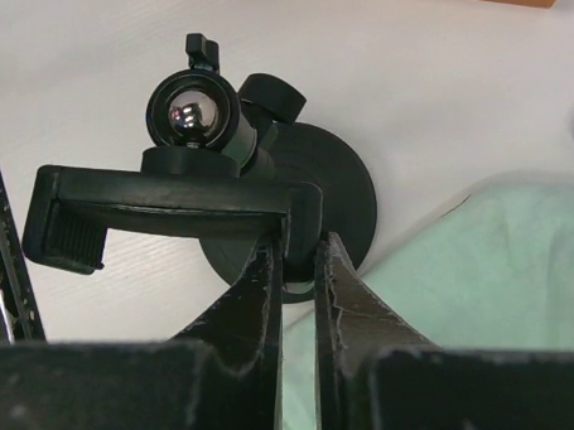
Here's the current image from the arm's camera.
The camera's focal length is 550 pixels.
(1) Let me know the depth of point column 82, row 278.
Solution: From where the picture was taken, point column 82, row 278 is about 359 millimeters away.
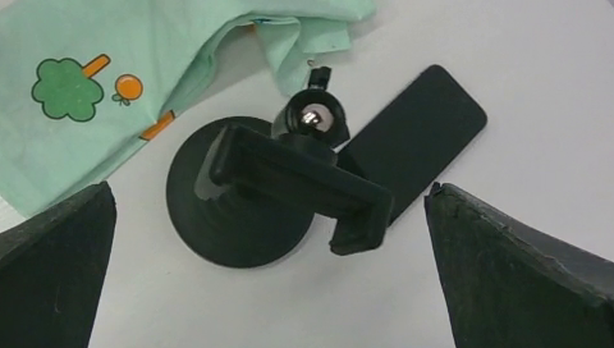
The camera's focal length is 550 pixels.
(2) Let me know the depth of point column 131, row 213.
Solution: From where the picture was taken, point column 131, row 213 is about 392 millimeters away.
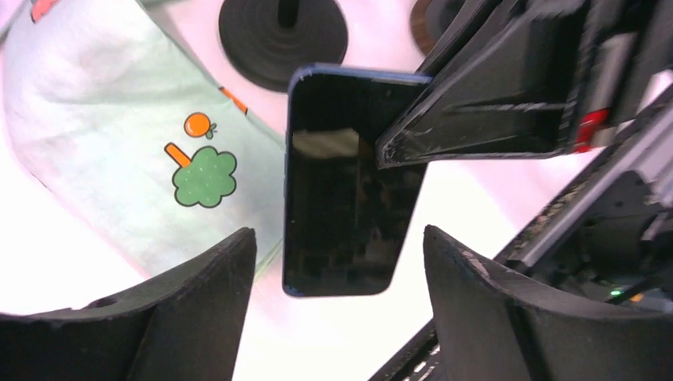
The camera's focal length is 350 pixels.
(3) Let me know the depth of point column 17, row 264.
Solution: From where the picture was taken, point column 17, row 264 is about 245 millimeters away.
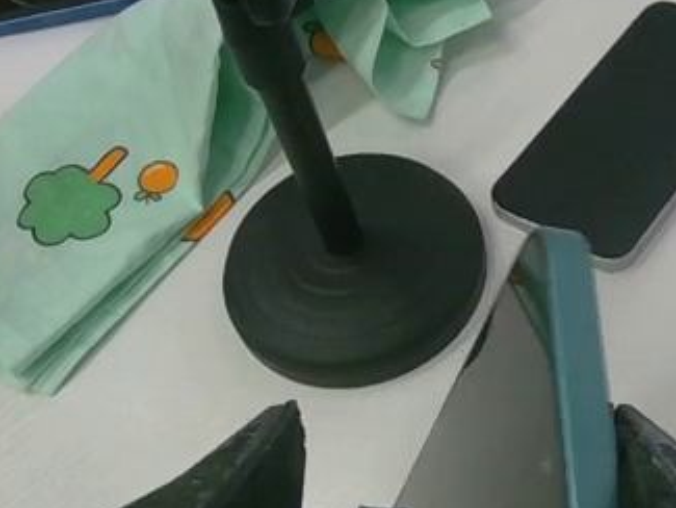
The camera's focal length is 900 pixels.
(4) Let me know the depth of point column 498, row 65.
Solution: From where the picture was taken, point column 498, row 65 is about 446 millimeters away.
